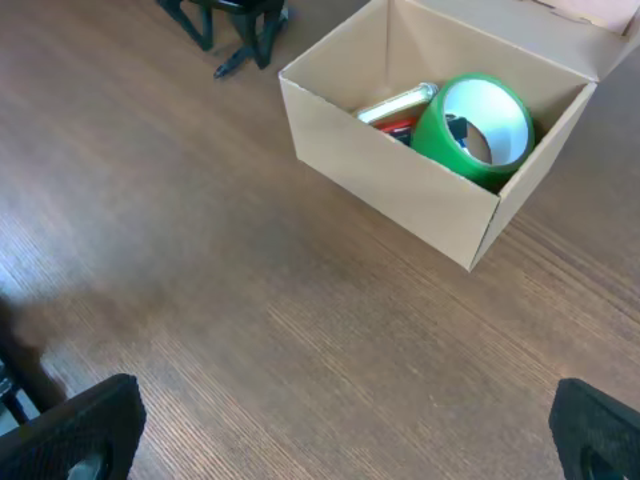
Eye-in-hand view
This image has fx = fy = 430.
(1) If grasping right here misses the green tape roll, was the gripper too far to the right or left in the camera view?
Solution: Left.
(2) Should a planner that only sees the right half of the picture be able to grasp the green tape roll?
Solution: Yes.
